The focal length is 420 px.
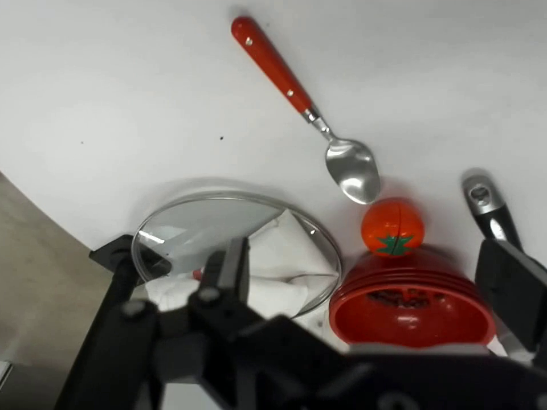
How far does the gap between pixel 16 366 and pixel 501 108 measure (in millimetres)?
3476

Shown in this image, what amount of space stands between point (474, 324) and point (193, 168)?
1.100 feet

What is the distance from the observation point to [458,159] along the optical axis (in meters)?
0.360

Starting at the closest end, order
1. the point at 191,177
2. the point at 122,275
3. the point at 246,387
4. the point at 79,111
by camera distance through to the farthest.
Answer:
the point at 246,387 → the point at 79,111 → the point at 191,177 → the point at 122,275

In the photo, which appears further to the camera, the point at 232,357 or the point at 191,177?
the point at 191,177

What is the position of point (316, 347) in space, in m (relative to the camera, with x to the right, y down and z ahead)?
(0.009, 0.030, 0.088)

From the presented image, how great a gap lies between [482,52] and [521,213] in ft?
0.587

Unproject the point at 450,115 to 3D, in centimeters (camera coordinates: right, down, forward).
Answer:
(14.2, -7.1, 33.1)

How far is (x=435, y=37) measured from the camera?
0.949 feet

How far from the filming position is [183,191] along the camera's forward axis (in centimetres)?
43.2

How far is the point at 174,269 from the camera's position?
1.695 ft

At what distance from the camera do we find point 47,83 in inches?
14.13

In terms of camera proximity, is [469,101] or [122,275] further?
[122,275]

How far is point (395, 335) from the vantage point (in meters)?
0.486

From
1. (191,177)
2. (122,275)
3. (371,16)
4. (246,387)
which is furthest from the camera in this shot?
(122,275)

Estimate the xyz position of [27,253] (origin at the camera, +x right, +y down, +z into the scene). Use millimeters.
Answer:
(-1070, 212, 1842)

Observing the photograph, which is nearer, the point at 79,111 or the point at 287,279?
the point at 79,111

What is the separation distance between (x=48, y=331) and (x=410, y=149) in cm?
261.1

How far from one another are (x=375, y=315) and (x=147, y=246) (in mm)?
282

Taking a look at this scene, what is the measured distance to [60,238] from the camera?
68.43 inches

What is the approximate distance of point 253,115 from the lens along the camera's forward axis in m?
0.356

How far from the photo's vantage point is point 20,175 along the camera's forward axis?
0.450 meters

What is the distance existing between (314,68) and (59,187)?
1.005 feet
